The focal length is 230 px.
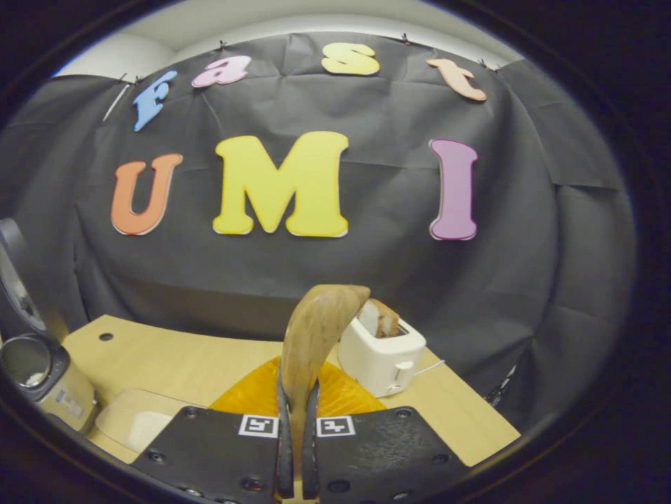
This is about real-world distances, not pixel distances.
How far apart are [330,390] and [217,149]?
707 mm

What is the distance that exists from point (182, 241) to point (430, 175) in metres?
0.70

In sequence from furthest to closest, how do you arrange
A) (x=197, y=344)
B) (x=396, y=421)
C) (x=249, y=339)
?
(x=249, y=339)
(x=197, y=344)
(x=396, y=421)

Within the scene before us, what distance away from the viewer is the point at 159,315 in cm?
56.2

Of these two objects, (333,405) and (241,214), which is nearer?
(333,405)

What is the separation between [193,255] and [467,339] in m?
0.88

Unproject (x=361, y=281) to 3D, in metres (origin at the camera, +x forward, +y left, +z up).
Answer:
(0.576, -0.068, -0.081)

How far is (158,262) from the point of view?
1.781ft

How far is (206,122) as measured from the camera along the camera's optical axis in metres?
0.55

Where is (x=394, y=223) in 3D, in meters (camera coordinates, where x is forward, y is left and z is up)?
(0.553, -0.147, 0.080)

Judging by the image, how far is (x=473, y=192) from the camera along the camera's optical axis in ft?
1.76

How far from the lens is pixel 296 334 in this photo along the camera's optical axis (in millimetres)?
86

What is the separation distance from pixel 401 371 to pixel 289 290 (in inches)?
13.84

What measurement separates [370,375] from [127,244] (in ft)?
2.72

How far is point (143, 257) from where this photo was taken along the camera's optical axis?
538 mm

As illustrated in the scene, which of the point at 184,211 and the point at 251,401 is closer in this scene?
the point at 251,401

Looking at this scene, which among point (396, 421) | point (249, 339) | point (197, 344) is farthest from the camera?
point (249, 339)

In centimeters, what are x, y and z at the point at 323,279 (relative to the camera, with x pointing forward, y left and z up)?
(57.2, 3.0, -7.7)

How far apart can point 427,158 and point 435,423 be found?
68.2 cm

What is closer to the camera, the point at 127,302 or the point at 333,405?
the point at 333,405

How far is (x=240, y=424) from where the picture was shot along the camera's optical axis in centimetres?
5.2

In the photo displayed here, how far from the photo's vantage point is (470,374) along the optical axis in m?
0.58

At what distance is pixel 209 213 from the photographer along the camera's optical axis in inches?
21.95
